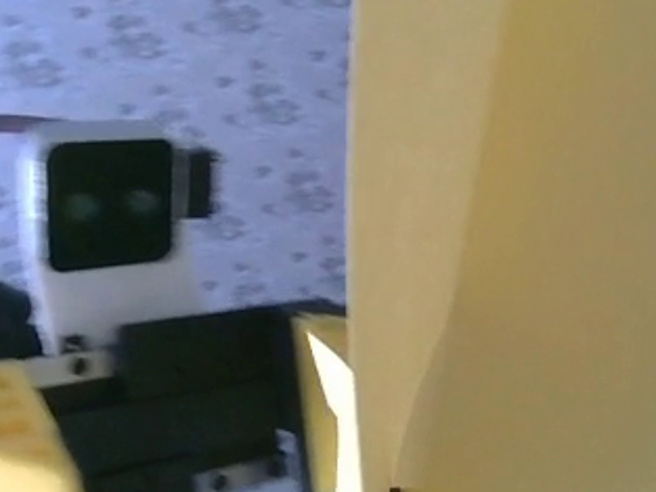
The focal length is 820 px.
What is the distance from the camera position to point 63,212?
0.247m

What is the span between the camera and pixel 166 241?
0.268 m

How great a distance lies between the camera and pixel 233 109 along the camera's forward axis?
2.382 feet

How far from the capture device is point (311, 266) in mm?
774

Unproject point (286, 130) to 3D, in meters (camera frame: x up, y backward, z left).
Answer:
(0.104, -0.741, 0.037)

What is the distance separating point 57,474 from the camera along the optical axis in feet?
0.582

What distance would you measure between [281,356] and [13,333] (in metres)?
0.109

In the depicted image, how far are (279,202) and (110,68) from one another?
7.33 inches

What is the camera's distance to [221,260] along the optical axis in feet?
2.480

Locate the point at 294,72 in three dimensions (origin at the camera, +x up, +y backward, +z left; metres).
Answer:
(0.155, -0.730, 0.029)

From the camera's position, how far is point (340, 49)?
73.4 centimetres

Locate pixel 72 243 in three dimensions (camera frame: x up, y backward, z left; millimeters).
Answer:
(1, -253, 77)

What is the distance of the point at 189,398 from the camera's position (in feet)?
0.885

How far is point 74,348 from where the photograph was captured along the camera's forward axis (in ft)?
0.872

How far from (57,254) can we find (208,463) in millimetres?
83

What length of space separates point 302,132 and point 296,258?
0.384 feet
